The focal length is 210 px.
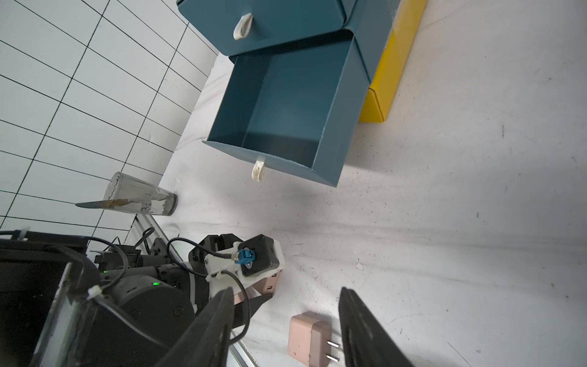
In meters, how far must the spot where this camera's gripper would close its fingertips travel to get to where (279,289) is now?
0.234

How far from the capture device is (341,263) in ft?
0.876

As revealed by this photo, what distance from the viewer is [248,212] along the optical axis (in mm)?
393

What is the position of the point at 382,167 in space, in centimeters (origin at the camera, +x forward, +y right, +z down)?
(27.2, 12.7, -2.0)

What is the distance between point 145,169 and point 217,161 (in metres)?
0.327

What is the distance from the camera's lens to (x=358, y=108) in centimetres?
21.4

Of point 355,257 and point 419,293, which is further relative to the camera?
point 355,257

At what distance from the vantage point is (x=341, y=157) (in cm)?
20.8

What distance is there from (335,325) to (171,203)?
1.604 ft

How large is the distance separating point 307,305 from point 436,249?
16.9 centimetres

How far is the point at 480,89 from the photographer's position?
0.234 meters

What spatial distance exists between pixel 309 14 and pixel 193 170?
0.476 m

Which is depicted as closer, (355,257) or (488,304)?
(488,304)

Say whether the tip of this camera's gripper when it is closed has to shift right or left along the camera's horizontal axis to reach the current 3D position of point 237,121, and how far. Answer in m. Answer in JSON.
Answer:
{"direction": "left", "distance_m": 0.076}

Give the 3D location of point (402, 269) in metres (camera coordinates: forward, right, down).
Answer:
(0.228, 0.129, 0.089)

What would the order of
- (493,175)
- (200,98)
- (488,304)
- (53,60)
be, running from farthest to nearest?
(200,98), (53,60), (493,175), (488,304)

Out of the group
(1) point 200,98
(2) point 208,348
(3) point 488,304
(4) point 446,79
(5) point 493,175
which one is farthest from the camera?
(1) point 200,98

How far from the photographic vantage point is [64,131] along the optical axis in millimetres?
512

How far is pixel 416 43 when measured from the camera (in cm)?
29.3

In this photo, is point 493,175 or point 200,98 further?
point 200,98

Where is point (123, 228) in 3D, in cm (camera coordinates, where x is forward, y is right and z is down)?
(65.6, -51.8, 13.4)

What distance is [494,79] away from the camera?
9.01 inches

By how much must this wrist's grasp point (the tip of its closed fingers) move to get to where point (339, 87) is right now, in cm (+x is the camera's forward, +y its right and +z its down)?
(8.3, 4.5, -12.8)

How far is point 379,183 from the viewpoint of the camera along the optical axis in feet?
0.880

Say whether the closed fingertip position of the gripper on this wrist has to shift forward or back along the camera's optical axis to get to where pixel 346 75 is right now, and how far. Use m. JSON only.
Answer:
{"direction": "forward", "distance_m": 0.088}

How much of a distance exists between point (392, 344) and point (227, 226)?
382mm

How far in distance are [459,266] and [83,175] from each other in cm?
81.0
